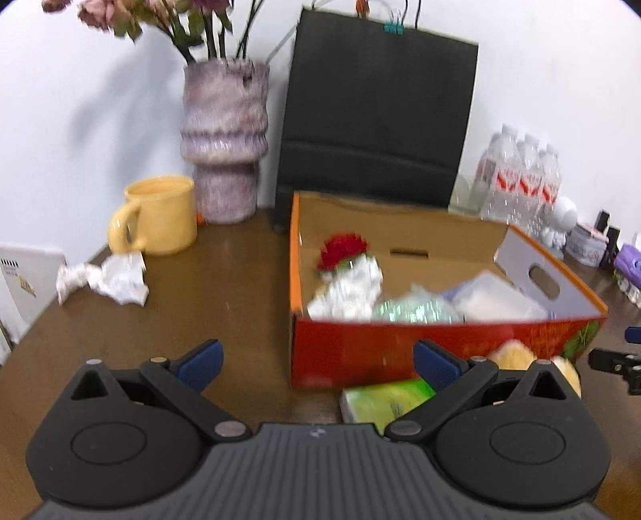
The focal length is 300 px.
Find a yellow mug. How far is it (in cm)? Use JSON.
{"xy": [160, 214], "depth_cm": 31.0}
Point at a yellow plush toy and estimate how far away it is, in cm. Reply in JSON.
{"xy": [516, 356], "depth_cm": 16.6}
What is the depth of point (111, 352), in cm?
19.8
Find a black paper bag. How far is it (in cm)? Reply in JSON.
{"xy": [376, 116], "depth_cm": 35.6}
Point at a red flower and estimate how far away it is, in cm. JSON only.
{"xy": [342, 250], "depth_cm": 30.5}
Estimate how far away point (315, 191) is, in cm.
40.5
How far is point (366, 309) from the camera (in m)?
0.230
